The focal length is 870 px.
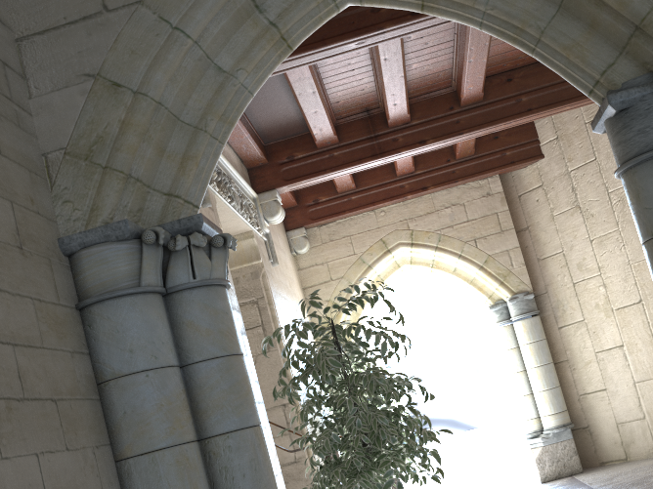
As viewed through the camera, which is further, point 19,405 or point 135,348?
point 135,348

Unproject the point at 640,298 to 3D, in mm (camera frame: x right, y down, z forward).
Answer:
(2771, 471, 7523)

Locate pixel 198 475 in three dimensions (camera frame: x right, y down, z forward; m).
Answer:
(-0.37, 0.68, 2.51)

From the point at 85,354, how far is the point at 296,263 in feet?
19.6

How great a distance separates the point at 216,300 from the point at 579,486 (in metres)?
5.21

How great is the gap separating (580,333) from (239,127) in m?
3.91

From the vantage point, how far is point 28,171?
2548mm

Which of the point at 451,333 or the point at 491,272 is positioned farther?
the point at 451,333

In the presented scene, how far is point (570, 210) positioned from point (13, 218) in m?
6.49

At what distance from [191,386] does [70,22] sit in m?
1.17

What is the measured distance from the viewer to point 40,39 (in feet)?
9.04

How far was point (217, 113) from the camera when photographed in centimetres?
282

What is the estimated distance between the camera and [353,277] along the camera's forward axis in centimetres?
839

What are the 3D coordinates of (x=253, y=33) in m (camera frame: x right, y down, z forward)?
(-0.23, -0.67, 2.85)

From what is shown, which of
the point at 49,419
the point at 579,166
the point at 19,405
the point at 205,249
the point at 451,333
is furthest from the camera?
the point at 451,333

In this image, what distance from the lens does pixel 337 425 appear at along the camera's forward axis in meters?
3.87

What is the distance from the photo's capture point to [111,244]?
2.60 meters

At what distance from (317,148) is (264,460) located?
4.54 meters

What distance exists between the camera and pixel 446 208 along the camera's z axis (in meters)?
8.40

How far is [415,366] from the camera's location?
10.0 metres

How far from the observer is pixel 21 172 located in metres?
2.50

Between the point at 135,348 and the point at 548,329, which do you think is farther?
the point at 548,329

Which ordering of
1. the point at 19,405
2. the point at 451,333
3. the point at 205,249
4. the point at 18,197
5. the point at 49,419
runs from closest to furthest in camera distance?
1. the point at 19,405
2. the point at 49,419
3. the point at 18,197
4. the point at 205,249
5. the point at 451,333
